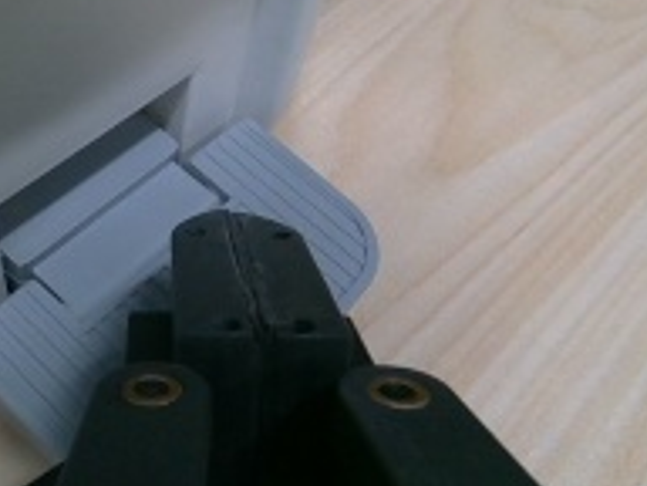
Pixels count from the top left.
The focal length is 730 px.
Do you think the grey foot pedal at [42, 345] or the surface at [261, 32] is closer to the camera?
the grey foot pedal at [42, 345]
Do you think the surface at [463, 150] or the surface at [220, 18] is closer to the camera?
the surface at [220, 18]
Do you think the surface at [274, 383] or the surface at [588, 433] is closer to the camera?
the surface at [274, 383]
Do you think the surface at [389, 349] or the surface at [244, 345] is closer to the camera?
the surface at [244, 345]
